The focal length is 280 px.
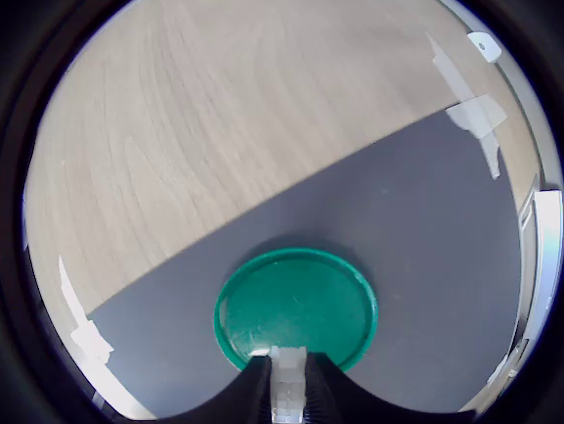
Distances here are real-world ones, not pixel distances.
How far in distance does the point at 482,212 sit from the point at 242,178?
16.1 cm

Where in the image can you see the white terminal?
(289, 387)

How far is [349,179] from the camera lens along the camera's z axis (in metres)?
0.137

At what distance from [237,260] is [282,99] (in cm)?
8.6

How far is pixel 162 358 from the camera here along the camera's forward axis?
0.132 metres

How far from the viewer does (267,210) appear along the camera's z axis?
13.5cm

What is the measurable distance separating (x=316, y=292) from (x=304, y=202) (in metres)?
0.045

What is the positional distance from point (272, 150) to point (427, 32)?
18.1 cm

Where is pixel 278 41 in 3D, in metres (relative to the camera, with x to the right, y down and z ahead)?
(-0.004, -0.103, 0.133)

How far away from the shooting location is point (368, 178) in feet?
0.451

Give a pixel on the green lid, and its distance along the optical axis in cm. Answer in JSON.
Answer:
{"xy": [296, 310], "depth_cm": 13.5}

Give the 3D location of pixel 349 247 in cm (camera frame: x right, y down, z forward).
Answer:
(3.4, 1.8, 13.8)

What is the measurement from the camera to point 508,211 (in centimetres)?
14.6

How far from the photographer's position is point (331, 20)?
134mm

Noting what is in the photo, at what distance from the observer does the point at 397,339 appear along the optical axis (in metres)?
0.141

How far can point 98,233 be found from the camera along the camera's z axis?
0.129 m
